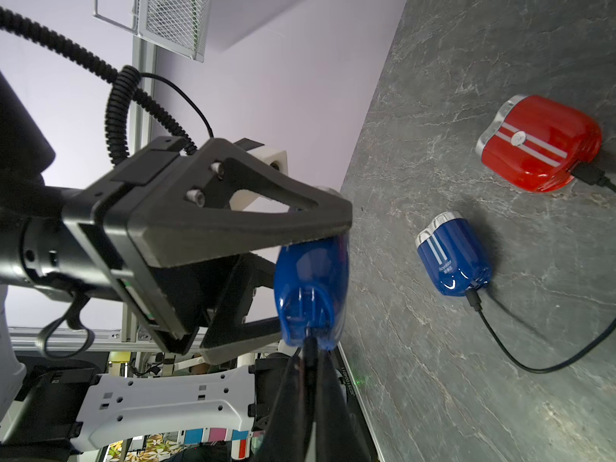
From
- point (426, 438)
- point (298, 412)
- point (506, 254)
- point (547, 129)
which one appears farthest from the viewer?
point (426, 438)

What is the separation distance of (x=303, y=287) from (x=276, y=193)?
44mm

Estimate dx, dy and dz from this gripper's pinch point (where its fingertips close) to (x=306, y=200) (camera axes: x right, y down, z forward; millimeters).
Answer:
(-1, -61, 17)

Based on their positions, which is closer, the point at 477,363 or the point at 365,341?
the point at 477,363

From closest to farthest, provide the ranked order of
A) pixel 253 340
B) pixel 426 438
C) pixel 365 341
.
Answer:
1. pixel 253 340
2. pixel 426 438
3. pixel 365 341

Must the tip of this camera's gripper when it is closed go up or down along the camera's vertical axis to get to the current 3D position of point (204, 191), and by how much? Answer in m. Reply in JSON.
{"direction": "up", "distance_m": 0.064}

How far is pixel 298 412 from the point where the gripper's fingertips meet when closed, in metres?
0.026

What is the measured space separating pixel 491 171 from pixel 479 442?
22.0cm

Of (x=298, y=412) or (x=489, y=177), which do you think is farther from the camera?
(x=489, y=177)

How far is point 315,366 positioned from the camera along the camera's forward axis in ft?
0.283

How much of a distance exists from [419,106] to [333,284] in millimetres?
337

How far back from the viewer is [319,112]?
0.517 m

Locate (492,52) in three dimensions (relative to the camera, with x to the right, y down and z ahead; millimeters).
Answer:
(185, -167, 257)

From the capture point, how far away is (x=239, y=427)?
1.082 ft

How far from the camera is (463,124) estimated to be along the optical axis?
0.910ft

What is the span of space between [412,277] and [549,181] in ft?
0.542

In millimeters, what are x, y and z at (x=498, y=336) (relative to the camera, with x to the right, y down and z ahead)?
(158, 81, 218)

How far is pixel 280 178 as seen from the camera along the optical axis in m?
0.119

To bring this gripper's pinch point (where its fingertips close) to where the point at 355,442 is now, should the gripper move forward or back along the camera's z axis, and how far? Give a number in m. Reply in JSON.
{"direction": "back", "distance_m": 0.037}

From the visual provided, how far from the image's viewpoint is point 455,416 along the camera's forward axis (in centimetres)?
24.3

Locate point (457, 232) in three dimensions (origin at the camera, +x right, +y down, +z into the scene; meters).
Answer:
(0.136, 0.001, 0.237)

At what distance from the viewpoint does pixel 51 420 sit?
281mm

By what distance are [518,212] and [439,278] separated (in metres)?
0.081

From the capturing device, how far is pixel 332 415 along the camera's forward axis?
0.065 meters

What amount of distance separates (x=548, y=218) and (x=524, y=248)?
0.026 meters

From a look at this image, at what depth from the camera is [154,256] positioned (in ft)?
0.314

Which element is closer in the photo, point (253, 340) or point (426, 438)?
point (253, 340)
